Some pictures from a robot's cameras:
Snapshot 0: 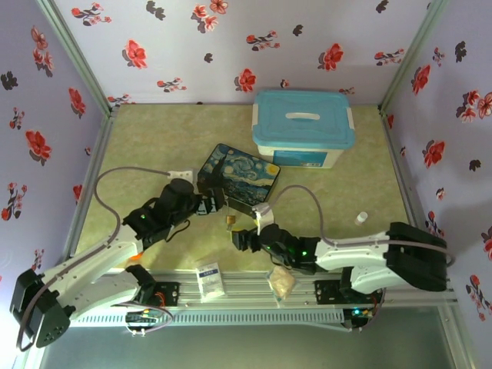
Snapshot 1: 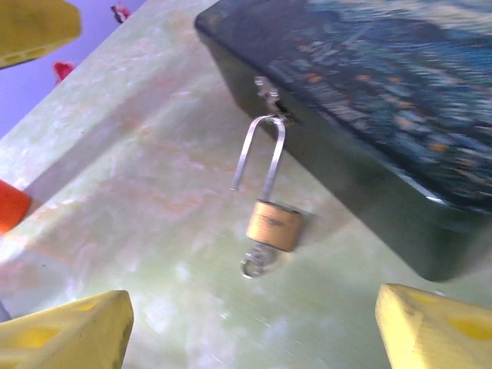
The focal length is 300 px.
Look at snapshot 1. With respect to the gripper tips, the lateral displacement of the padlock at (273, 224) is 14 millimetres to the right.
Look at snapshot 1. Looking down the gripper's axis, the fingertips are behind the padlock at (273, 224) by 90 millimetres.
